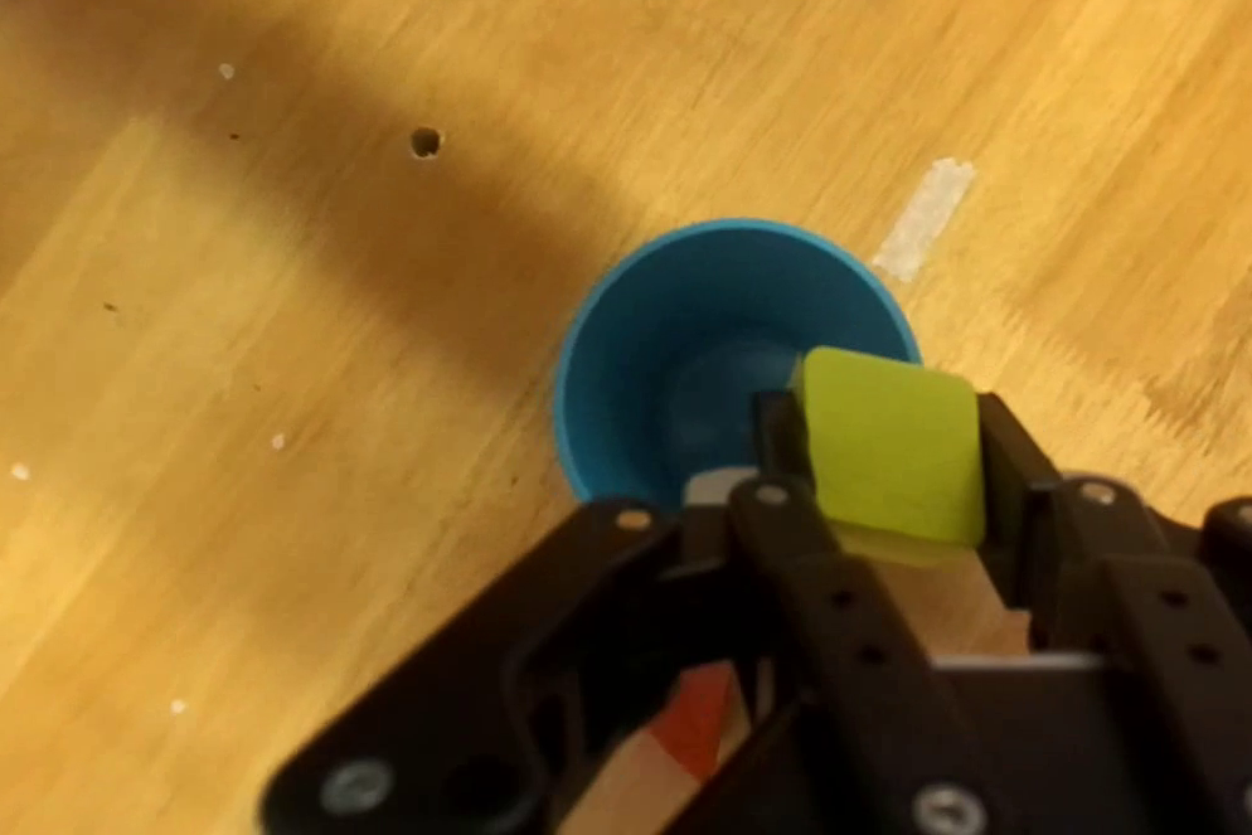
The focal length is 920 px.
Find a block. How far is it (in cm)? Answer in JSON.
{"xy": [891, 411], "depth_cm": 15.6}
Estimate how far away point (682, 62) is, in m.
0.29
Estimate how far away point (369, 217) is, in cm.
29.6
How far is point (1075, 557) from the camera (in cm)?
11.7
